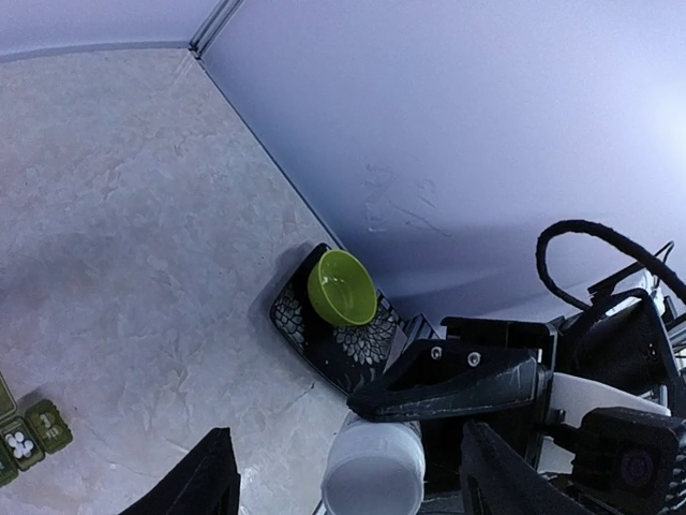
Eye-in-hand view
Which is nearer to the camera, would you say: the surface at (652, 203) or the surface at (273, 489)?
the surface at (273, 489)

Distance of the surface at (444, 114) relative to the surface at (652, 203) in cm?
39.3 cm

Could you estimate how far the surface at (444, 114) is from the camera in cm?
58.2 cm

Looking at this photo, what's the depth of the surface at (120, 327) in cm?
32.7 cm

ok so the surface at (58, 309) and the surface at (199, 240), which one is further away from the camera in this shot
the surface at (199, 240)

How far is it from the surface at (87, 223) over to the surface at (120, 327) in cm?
12.2 cm

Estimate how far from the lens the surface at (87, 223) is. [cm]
34.6 cm

